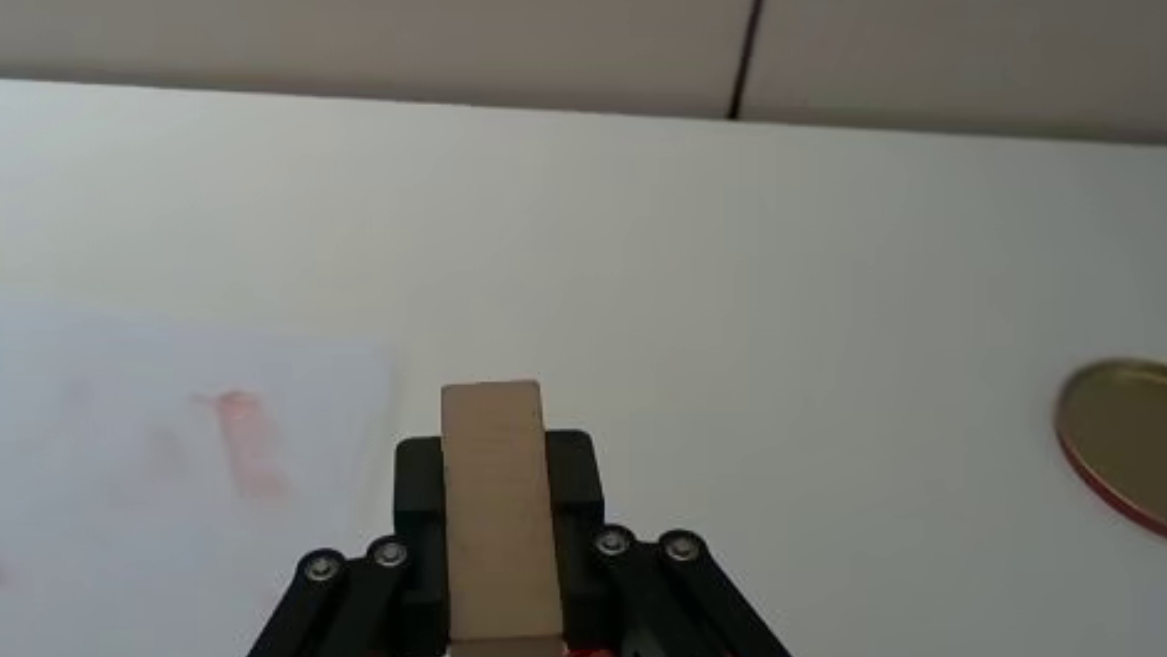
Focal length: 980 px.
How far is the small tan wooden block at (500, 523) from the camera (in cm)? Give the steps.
Actual size ≈ 1.7 cm
Edges: (446, 526), (550, 521)
Size in pixels = √((550 - 446)² + (526 - 521)²) = 104 px
Distance from the camera = focal length × actual size / size in pixels = 980 × 1.7 / 104 = 16.0 cm
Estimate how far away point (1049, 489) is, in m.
0.29
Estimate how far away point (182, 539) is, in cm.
27.3
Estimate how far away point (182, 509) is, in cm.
27.9
